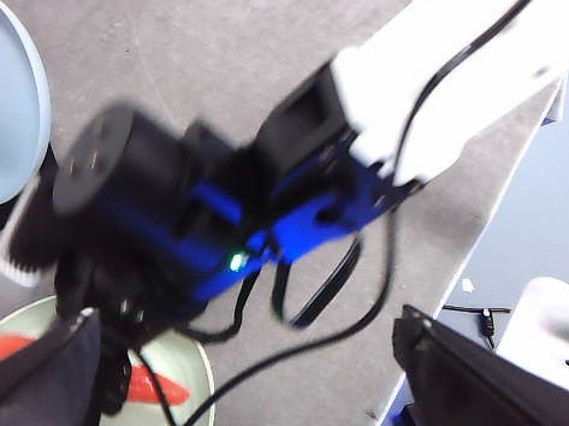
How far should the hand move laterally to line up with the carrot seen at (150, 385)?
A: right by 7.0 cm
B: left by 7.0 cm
B
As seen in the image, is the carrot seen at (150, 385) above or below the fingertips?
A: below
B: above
A
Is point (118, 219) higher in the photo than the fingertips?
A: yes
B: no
A
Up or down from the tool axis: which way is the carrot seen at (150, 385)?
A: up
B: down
B
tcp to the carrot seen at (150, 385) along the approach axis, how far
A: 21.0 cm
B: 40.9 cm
A
